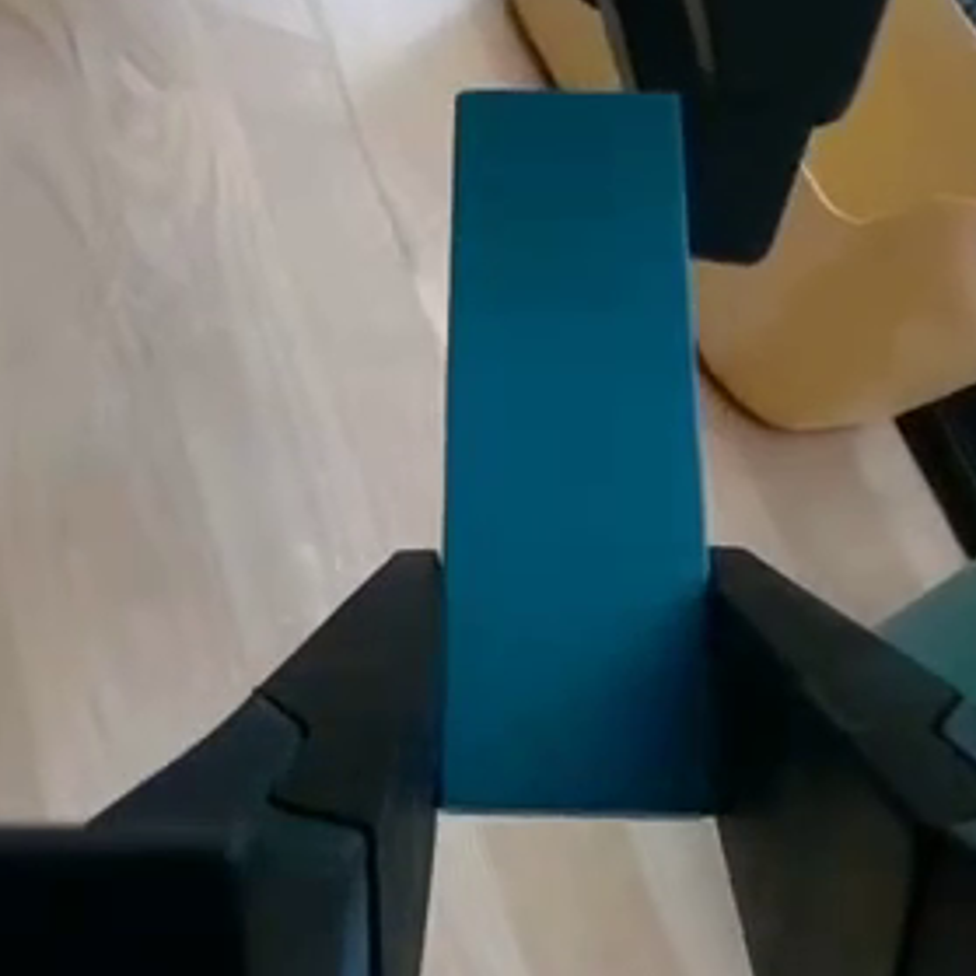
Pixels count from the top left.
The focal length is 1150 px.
In this image, is the blue block narrower than 10 mm?
A: Yes
B: No
B
